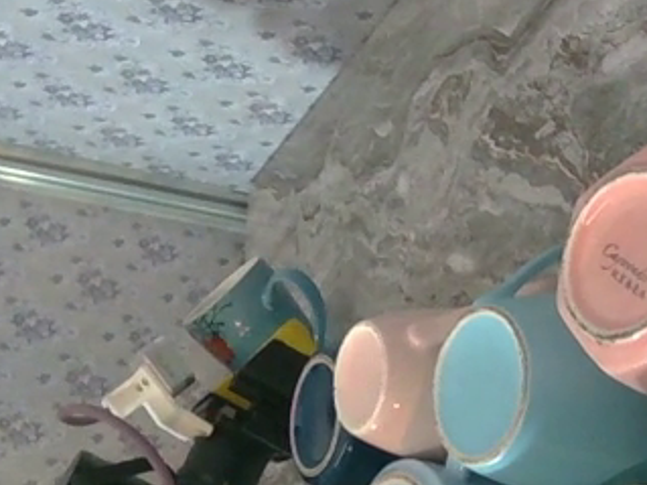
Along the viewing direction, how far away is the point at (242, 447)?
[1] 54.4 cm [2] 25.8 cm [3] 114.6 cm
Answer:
1
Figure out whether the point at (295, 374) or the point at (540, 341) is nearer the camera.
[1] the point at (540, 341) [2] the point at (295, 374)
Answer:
1
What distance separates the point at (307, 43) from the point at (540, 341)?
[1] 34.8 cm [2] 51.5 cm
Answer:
2
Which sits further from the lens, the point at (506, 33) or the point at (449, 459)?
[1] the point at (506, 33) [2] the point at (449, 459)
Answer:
1
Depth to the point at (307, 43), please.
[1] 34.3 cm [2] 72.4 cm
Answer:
2
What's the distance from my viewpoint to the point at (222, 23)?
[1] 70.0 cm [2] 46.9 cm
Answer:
1
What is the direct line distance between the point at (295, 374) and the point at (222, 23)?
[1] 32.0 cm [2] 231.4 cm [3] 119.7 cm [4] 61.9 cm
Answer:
1
